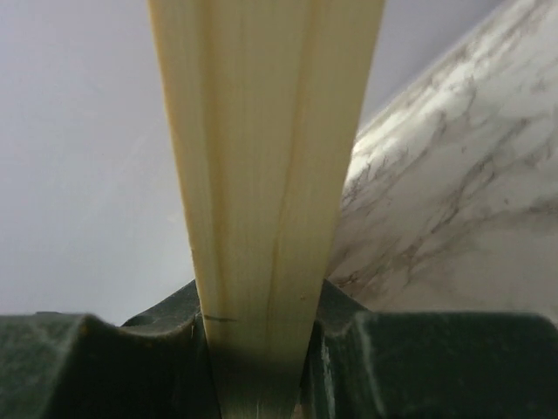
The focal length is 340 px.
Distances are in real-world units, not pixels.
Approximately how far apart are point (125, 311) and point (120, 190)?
1.081 feet

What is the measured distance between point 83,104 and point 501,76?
538 mm

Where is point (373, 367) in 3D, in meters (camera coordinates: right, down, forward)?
(0.009, 0.016, 0.035)

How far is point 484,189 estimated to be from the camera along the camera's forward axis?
283 mm

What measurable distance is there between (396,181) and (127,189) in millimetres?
440

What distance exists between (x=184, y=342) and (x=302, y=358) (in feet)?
0.123

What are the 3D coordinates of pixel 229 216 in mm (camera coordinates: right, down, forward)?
(-9, 1, 60)

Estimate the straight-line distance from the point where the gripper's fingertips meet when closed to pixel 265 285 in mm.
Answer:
79

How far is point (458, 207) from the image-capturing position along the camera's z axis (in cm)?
29.2

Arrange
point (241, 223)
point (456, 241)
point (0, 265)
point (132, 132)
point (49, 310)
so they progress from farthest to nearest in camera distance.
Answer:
point (49, 310) > point (0, 265) > point (132, 132) > point (456, 241) > point (241, 223)

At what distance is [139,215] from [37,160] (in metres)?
0.178

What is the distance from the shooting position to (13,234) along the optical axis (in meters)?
0.631

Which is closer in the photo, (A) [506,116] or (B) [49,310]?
(A) [506,116]

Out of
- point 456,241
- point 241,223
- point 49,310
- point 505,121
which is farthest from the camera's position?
point 49,310

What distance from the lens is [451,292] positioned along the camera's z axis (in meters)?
0.251

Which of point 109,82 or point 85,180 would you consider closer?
point 109,82

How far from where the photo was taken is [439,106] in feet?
1.312

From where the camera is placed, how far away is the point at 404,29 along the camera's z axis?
452 millimetres

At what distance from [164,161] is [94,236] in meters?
0.224

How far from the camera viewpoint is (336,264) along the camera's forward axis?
1.228 feet

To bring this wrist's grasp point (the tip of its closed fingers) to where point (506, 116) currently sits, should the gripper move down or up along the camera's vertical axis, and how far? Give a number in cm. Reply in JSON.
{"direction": "up", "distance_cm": 10.8}

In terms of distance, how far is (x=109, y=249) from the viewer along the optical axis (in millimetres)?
660

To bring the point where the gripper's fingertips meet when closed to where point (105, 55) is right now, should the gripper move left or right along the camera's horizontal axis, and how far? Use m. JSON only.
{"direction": "left", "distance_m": 0.232}

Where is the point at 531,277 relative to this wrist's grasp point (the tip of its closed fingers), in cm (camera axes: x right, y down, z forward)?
(16.6, 2.2, 6.7)

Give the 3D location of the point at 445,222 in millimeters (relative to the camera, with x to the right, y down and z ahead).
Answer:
(142, 9, 293)

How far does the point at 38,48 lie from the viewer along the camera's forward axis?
1.475ft

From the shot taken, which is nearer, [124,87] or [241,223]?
[241,223]
